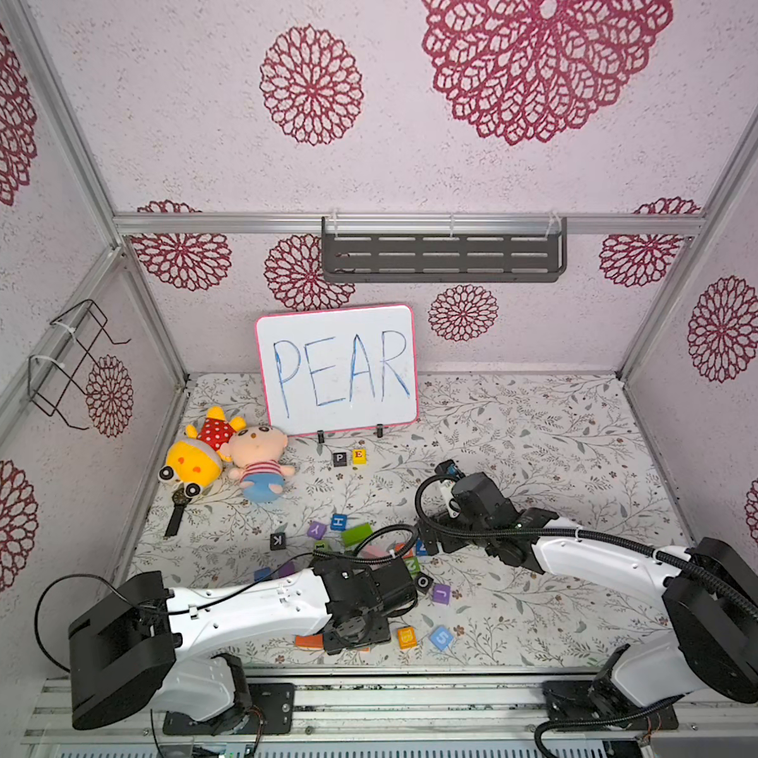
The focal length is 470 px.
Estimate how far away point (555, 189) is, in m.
0.917
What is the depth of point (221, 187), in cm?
90.3
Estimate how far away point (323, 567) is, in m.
0.579
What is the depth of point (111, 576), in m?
0.947
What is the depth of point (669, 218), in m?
0.957
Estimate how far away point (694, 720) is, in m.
0.747
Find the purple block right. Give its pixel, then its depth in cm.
(443, 594), 86.7 cm
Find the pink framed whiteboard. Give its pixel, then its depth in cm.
(340, 369), 106.2 cm
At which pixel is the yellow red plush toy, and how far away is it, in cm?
(195, 462), 98.4 cm
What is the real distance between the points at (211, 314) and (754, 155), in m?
1.134
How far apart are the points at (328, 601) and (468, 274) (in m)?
0.689
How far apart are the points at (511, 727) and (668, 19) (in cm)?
112.9
